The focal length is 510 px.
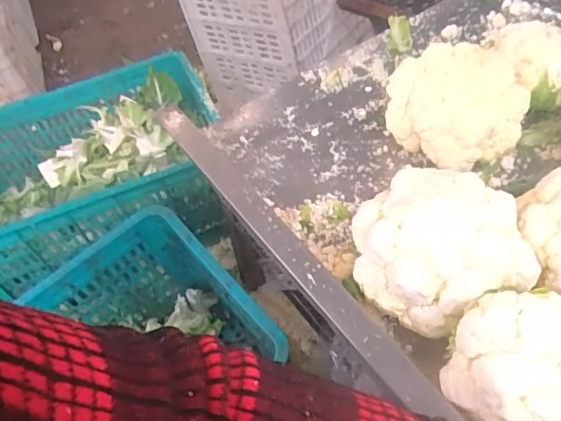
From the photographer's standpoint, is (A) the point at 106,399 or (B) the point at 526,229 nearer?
(A) the point at 106,399

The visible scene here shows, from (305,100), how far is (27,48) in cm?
106.5

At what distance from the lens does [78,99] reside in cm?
108.6

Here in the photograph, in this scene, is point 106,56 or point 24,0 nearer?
point 106,56

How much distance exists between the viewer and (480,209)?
477mm

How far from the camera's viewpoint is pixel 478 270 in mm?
467

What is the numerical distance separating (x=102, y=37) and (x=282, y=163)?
3.711 feet

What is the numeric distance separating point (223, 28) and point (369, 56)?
0.401 m

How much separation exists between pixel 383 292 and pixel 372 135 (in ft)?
1.029

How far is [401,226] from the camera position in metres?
0.492

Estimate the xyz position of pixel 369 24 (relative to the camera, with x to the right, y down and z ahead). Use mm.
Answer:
(216, -440, 1219)

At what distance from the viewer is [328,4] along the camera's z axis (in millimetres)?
1095

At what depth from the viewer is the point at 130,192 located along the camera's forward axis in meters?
0.898

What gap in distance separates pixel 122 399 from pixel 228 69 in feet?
3.445

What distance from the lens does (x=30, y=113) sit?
42.75 inches

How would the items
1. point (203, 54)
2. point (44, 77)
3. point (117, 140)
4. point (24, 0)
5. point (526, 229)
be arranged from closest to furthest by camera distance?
point (526, 229)
point (117, 140)
point (203, 54)
point (44, 77)
point (24, 0)

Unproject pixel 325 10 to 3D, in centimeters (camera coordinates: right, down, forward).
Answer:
(9.9, -42.0, 109.3)

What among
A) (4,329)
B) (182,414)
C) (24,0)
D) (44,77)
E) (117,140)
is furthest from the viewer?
(24,0)

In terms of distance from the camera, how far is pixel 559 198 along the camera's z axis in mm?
516

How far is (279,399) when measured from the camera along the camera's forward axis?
0.328 meters

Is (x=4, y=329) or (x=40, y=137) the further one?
(x=40, y=137)

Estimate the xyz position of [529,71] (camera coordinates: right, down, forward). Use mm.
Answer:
(341, -189, 676)

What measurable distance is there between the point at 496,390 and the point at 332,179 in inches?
14.75
